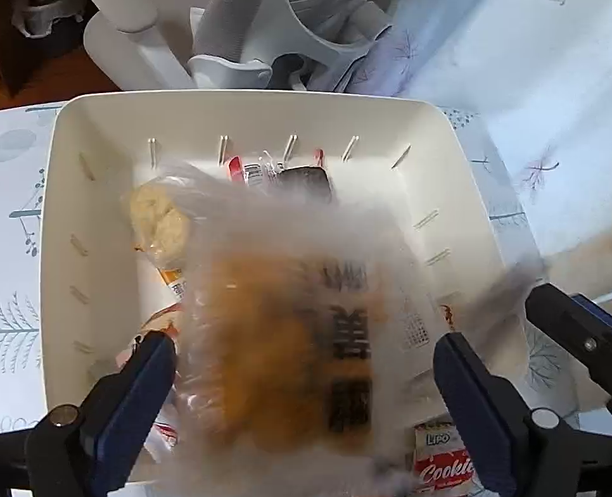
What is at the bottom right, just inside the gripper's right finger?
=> A red and cream Lipo cookie pack
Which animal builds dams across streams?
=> The beaver
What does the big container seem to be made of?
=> It seems to be made of plastic.
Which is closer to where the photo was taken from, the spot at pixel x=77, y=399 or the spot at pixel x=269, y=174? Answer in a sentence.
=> It looks like the spot at pixel x=77, y=399 is nearer.
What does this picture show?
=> A gripper is over a cream-coloured basket of packaged items, with a large, blurry clear bag of orange-brown contents in front.
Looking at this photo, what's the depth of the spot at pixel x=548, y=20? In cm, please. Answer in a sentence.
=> It's about 30.8 centimeters away.
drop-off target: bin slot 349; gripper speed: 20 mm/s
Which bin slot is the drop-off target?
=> The drop-off target is bin slot 349.
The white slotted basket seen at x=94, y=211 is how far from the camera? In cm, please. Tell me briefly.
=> Approximately 27.6 centimeters.
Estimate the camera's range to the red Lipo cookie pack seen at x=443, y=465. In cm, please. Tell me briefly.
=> Roughly 26.1 centimeters.
